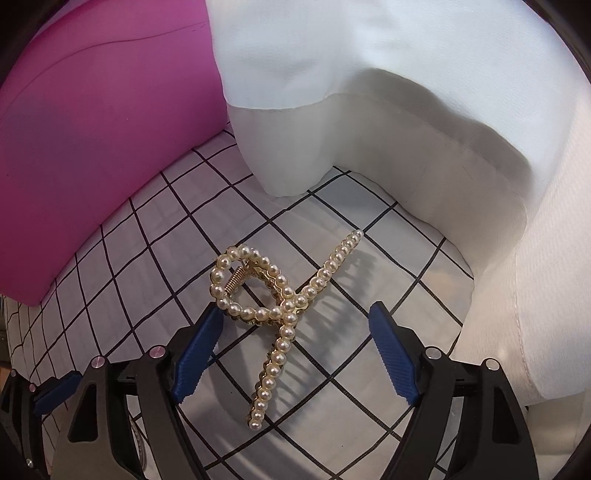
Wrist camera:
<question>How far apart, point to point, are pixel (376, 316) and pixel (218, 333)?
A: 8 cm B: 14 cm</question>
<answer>A: 8 cm</answer>
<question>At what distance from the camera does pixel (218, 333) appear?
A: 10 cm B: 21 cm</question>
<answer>A: 10 cm</answer>
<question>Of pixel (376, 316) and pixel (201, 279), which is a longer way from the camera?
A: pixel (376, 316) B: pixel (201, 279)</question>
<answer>B: pixel (201, 279)</answer>
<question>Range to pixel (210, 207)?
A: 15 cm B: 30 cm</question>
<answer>A: 15 cm</answer>
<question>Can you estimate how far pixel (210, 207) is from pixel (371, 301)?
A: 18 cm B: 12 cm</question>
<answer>B: 12 cm</answer>
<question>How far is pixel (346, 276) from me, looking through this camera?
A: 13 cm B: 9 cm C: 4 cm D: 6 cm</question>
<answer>A: 13 cm</answer>
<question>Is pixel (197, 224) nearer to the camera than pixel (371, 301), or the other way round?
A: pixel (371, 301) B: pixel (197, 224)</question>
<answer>A: pixel (371, 301)</answer>
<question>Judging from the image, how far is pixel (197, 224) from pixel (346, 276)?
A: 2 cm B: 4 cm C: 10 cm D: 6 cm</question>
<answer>C: 10 cm</answer>
